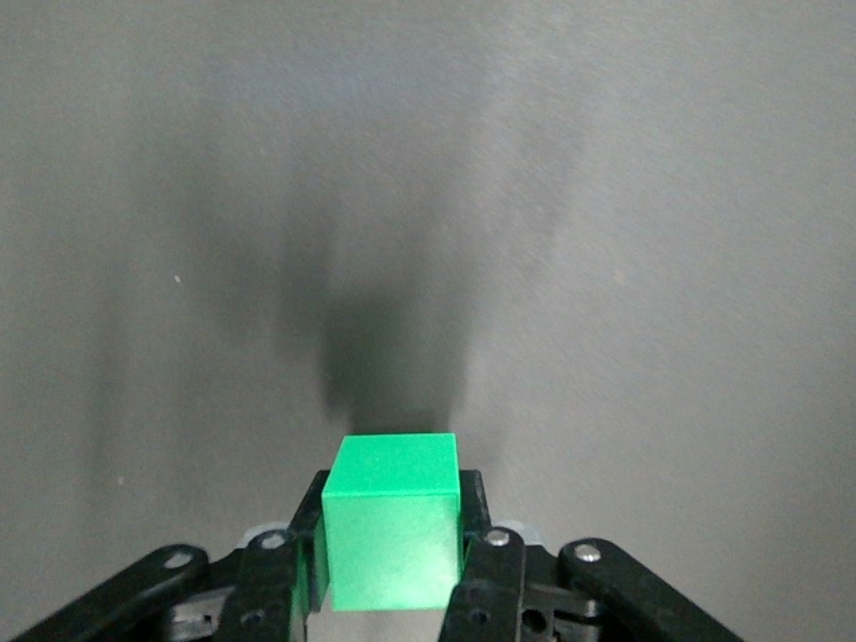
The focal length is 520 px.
How far back from the lens is the green cube at (393, 523)?
=> 12.8 cm
Determine whether the green cube at (393, 523) is narrower than 8 cm. True or false?
=> True
